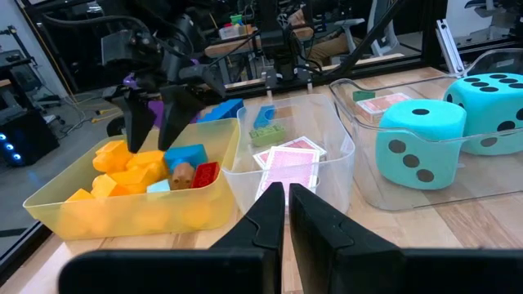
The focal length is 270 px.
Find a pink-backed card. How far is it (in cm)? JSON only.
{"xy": [291, 167], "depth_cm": 25.3}
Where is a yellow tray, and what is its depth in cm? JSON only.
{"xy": [191, 209], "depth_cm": 30.1}
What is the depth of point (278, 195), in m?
0.091
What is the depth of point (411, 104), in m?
0.315
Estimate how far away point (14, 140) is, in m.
2.830
